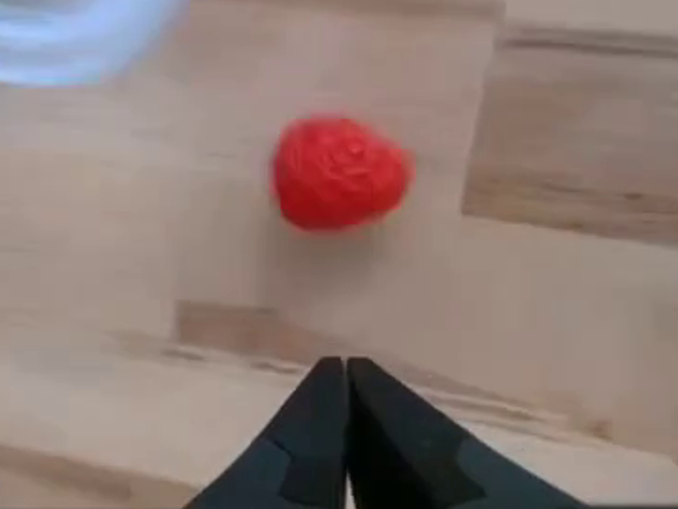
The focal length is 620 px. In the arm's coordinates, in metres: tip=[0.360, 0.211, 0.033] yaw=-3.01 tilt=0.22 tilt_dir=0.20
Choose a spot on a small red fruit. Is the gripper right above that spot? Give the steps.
Small red fruit: at (336, 174)
Where the gripper would land: (372, 298)
Gap right in the image ≈ -0.008 m
Gap up in the image ≈ 0.031 m
Image right, in the arm's axes = (cos(yaw), sin(yaw)) = (cos(-3.01), sin(-3.01)) = (-0.991, -0.131)
Image up, in the arm's axes = (-sin(yaw), cos(yaw)) = (0.131, -0.991)
Move = gap right × image right + gap up × image up = -0.008 × (-0.991, -0.131) + 0.031 × (0.131, -0.991) = (0.012, -0.030) m
New position = tip + move = (0.360, 0.211) + (0.012, -0.030) = (0.372, 0.181) m
Distance to move = √(0.012² + (-0.030)²) = 0.032 m
Lined up (within 0.02 m)? 0.032 ≥ 0.02, so no
